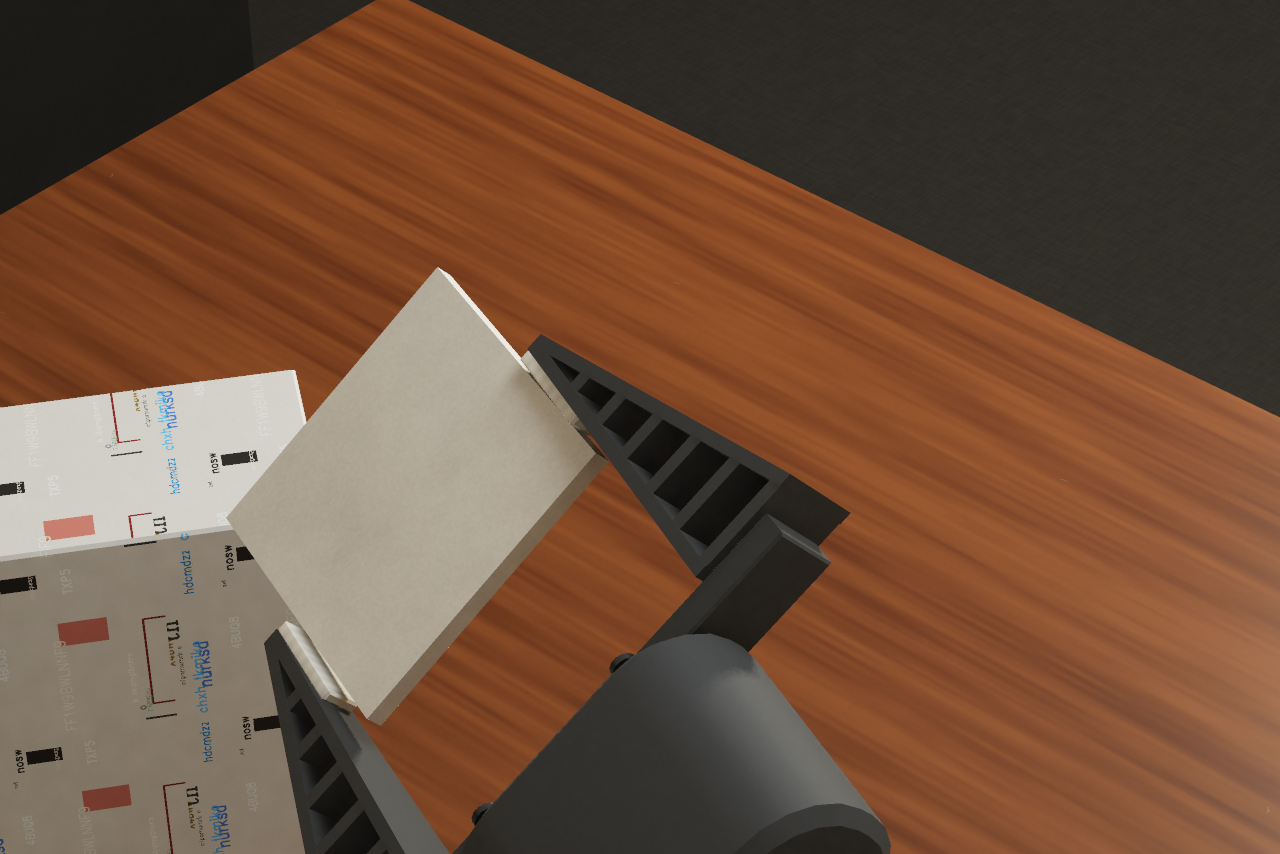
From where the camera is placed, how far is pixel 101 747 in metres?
0.77

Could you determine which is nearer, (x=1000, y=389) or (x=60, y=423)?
(x=60, y=423)

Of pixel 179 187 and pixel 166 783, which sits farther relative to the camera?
pixel 179 187

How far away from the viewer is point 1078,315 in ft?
8.27

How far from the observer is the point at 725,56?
2.79 meters

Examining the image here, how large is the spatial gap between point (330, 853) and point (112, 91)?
1837 millimetres

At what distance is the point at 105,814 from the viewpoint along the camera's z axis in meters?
0.78

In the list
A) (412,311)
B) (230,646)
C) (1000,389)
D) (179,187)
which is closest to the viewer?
(412,311)

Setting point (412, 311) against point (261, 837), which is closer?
point (412, 311)

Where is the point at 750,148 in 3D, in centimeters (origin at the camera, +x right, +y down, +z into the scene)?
(8.7, -21.9, 269.1)

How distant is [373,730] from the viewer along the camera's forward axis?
99.1 centimetres

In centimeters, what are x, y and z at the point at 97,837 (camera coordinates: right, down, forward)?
(-12.5, 9.5, 78.8)

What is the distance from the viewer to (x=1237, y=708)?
1.00m

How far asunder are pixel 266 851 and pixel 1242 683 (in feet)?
1.10

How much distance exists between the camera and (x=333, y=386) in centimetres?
111.7

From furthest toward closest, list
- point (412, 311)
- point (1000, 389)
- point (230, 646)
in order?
point (1000, 389) > point (230, 646) > point (412, 311)

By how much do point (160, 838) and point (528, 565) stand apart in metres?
0.27

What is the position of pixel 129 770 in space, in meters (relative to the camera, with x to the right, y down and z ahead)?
(-0.116, 0.078, 0.777)

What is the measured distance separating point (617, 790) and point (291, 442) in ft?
0.43

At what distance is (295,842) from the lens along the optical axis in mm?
802

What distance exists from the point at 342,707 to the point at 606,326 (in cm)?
54.2

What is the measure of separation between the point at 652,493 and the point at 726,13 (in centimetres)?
230.5

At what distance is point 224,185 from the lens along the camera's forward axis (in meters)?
1.21
